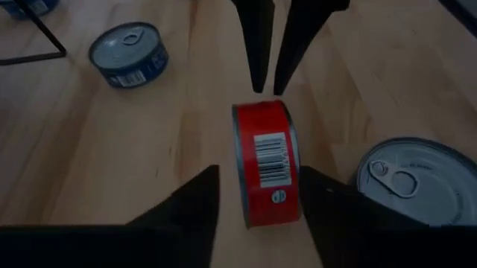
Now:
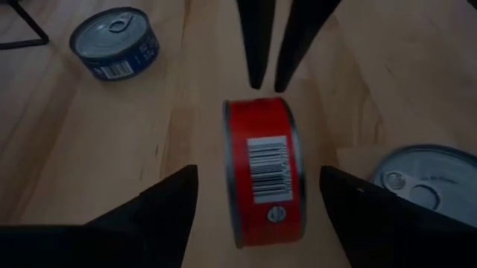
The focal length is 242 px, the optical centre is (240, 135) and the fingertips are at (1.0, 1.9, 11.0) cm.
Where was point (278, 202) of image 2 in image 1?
[279, 186]
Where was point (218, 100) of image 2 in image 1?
[226, 105]
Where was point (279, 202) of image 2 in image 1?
[281, 186]
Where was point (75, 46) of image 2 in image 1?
[93, 58]
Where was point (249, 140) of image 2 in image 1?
[255, 136]
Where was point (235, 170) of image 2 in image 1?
[244, 160]
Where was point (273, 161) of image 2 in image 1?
[275, 153]
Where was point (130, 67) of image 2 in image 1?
[143, 76]
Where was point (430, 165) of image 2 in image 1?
[410, 155]
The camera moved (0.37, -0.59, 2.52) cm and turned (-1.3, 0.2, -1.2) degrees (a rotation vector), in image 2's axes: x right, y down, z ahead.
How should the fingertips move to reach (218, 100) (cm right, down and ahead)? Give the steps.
Match in image 1: (226, 105)
Lens distortion: small
With the camera's turn undone = (226, 105) rotated by (1.3, -0.2, 1.2) degrees = (226, 99)
Disparity in x = 226 - 218 = 8 px, too small to triangulate
Depth ≈ 23.3 cm
Right of the camera = (x - centre x) * depth / focal length = (218 - 240) * 23.3 / 242 = -2.1 cm
Down from the camera = (y - centre y) * depth / focal length = (100 - 135) * 23.3 / 242 = -3.4 cm
From the fingertips = (right, down, depth) - fingertips = (-2.1, -3.4, 23.3) - (1.0, 1.9, 11.0) = (-3.1, -5.3, 12.3) cm
Between the fingers? no
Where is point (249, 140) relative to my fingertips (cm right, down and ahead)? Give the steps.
Match in image 1: (255, 136)
Lens distortion: small
With the camera's turn undone = (255, 136) rotated by (1.3, -0.2, 1.2) degrees = (254, 131)
Disparity in y = 131 - 140 = -9 px, too small to triangulate
Depth ≈ 10.9 cm
Right of the camera = (x - centre x) * depth / focal length = (249 - 240) * 10.9 / 242 = 0.4 cm
Down from the camera = (y - centre y) * depth / focal length = (140 - 135) * 10.9 / 242 = 0.2 cm
From the fingertips = (right, down, depth) - fingertips = (0.4, 0.2, 10.9) - (1.0, 1.9, 11.0) = (-0.6, -1.7, -0.1) cm
Between the fingers? maybe
